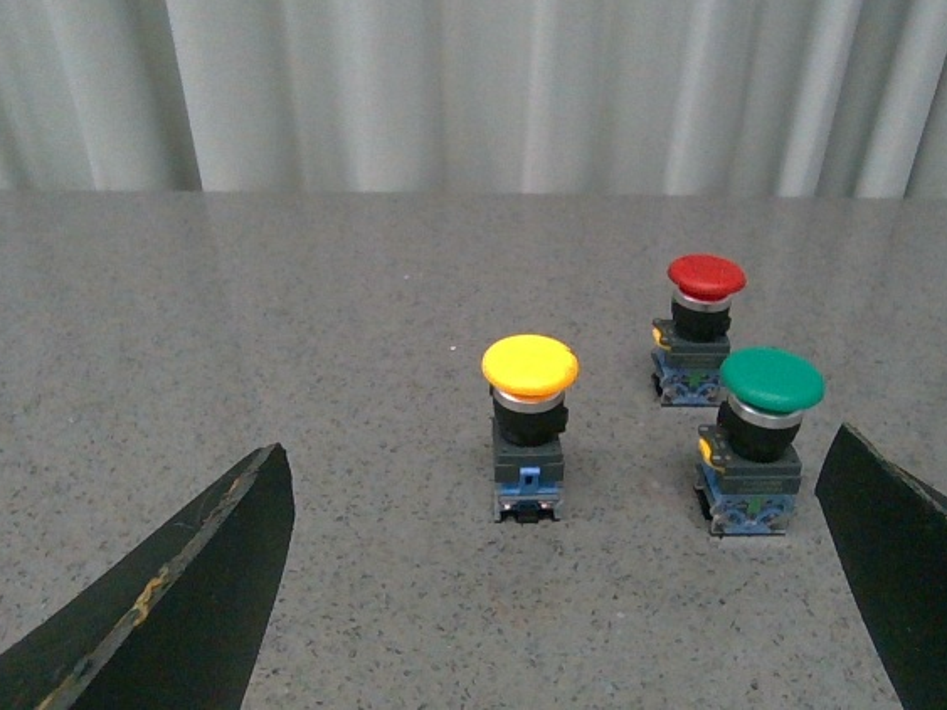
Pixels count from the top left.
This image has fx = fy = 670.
Input: Relative to my gripper, is the red-capped button at (707, 275) on the left or the right? Use a full sentence.
Output: Horizontally, the red-capped button at (707, 275) is offset from the gripper to the right.
Input: Looking at this frame, how far are the fingertips from the yellow button at (530, 367)? Use a full sentence.
Output: The separation between the fingertips and the yellow button at (530, 367) measures 16.8 cm.
Input: Report the depth value at the green-capped button at (771, 382). Use a full sentence.
Output: The scene depth at the green-capped button at (771, 382) is 25.9 cm.
